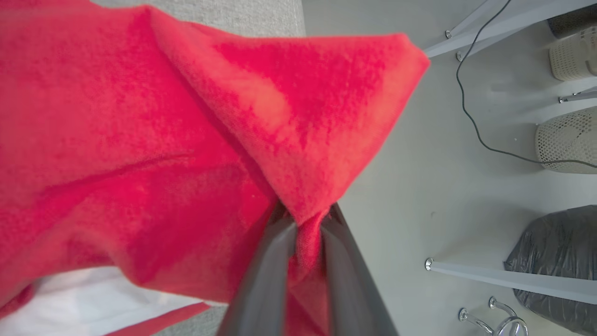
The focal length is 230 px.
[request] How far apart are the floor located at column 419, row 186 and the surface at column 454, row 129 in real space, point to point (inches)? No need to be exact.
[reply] The distance is about 12 in.
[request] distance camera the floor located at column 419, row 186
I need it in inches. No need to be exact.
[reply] The camera is 32 in from the floor located at column 419, row 186.
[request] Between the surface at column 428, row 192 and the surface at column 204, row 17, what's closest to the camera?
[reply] That would be the surface at column 204, row 17.
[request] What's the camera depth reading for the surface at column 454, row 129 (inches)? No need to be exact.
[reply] It's roughly 35 in from the lens.
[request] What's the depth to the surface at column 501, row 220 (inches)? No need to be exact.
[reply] Its depth is about 38 in.
